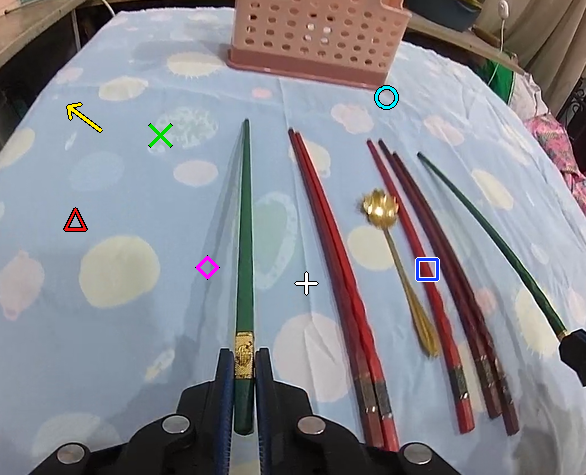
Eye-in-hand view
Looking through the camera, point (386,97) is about thirty-six centimetres away.
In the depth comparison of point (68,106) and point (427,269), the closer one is point (427,269).
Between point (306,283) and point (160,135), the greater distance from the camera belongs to point (160,135).
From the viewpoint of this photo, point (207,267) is eighteen centimetres away.
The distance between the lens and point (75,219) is eighteen centimetres.
